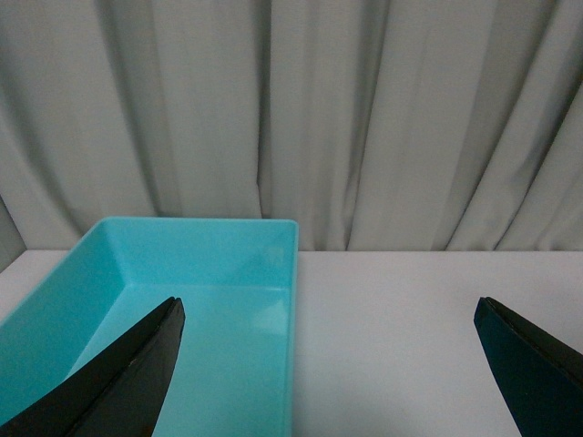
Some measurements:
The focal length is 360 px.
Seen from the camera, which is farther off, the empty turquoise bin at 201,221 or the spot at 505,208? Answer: spot at 505,208
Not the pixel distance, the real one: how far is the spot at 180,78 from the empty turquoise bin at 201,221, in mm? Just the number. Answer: 161
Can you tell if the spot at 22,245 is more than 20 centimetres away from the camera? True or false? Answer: true
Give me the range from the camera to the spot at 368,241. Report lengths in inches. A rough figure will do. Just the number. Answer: 21
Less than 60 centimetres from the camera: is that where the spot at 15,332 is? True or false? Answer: true
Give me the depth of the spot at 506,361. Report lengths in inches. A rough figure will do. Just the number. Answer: 3
